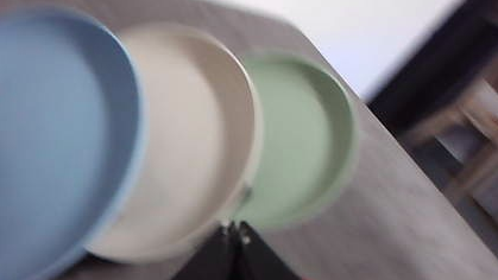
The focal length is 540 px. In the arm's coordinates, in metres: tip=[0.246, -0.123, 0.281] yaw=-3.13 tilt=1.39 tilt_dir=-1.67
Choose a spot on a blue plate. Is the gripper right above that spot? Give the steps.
Blue plate: pixel (26, 107)
Spot straight below the gripper: below the picture
Gap right in the picture: about -0.073 m
Gap up in the picture: about 0.234 m
Picture right, in the arm's axes = (cos(yaw), sin(yaw)) = (cos(-3.13), sin(-3.13)) = (-1.000, -0.012)
Picture up, in the arm's axes = (-sin(yaw), cos(yaw)) = (0.012, -1.000)
Move = gap right * picture right + gap up * picture up = -0.073 * (-1.000, -0.012) + 0.234 * (0.012, -1.000) = (0.076, -0.233) m
New position = tip + move = (0.246, -0.123) + (0.076, -0.233) = (0.322, -0.356) m
Distance to move = sqrt(0.076^2 + (-0.233)^2) = 0.245 m
Lined up (within 0.02 m)? 0.245 >= 0.02, so no
